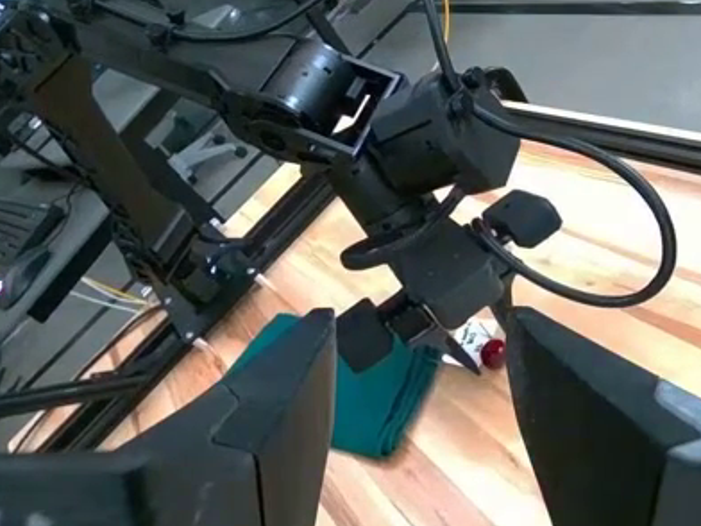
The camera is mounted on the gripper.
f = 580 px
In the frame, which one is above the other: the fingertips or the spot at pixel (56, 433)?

The fingertips

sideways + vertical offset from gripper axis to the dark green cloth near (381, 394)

Left by 0.5 cm / down by 25.3 cm

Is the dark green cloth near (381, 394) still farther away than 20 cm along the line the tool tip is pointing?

Yes

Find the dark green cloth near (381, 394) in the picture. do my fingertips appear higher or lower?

Higher

